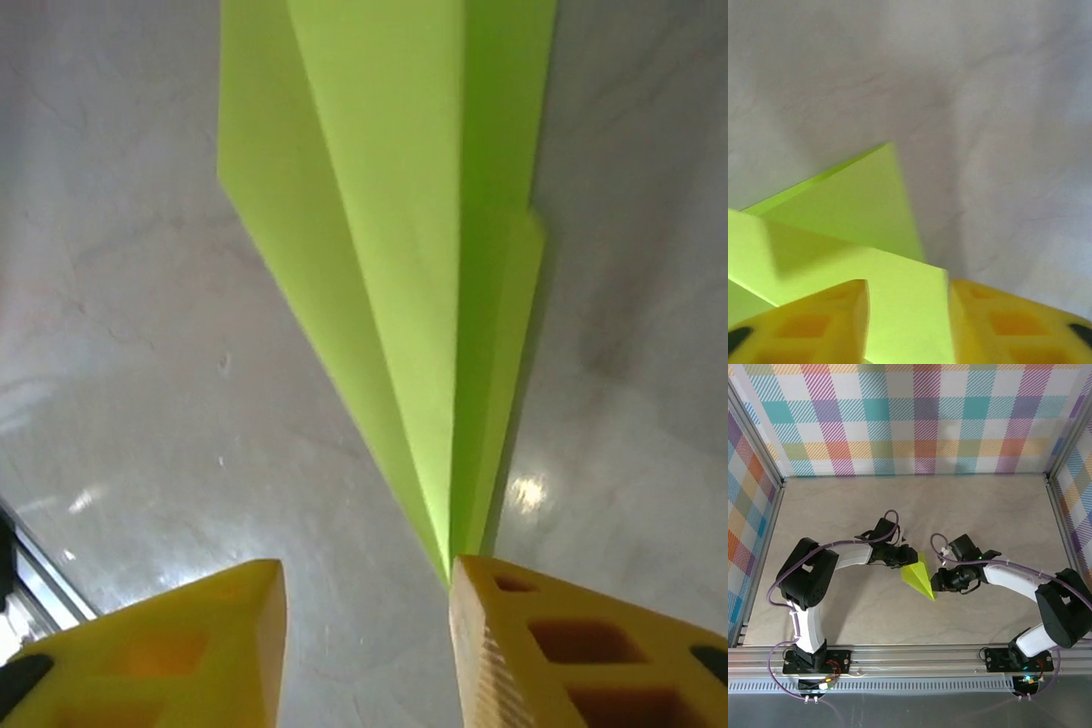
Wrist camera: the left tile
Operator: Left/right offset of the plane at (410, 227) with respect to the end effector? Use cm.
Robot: It's 1.0 cm to the right.
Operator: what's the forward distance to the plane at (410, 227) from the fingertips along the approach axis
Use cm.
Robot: 6.6 cm forward.
